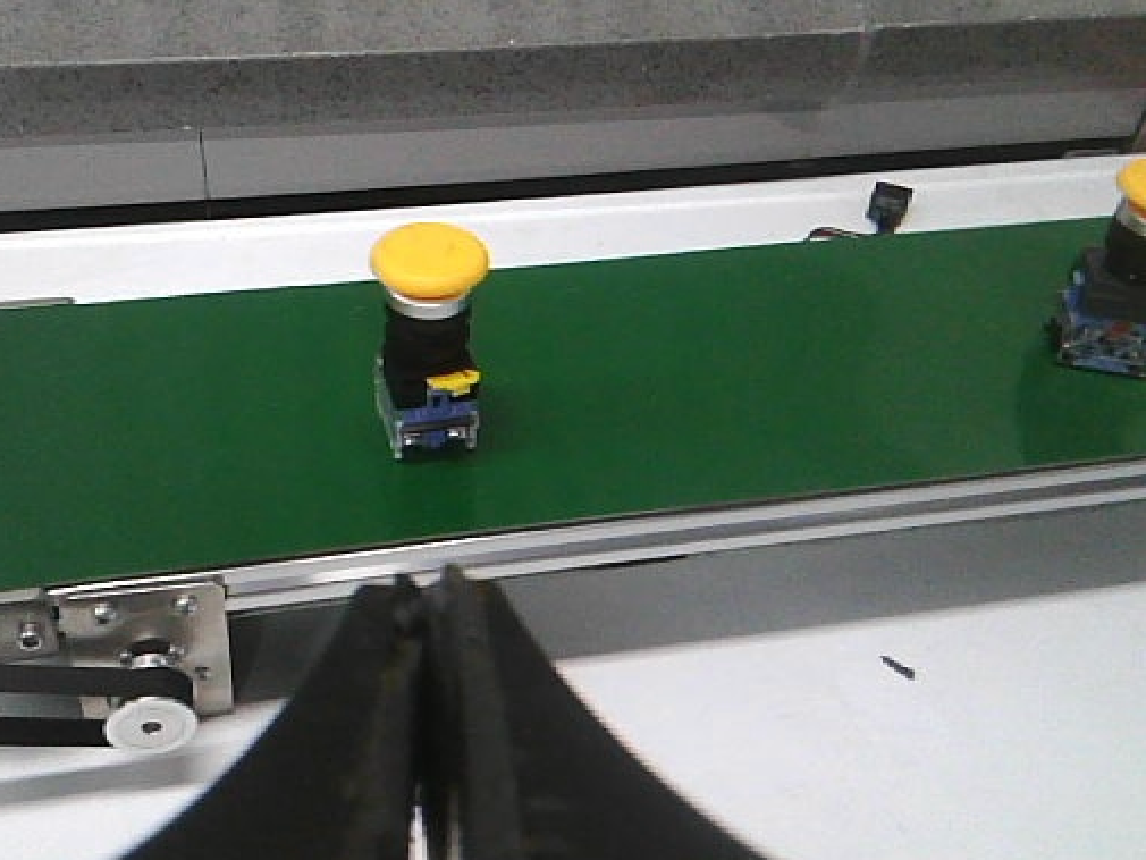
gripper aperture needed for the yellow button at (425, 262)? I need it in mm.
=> ~37 mm
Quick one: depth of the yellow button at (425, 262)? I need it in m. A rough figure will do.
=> ~0.35 m
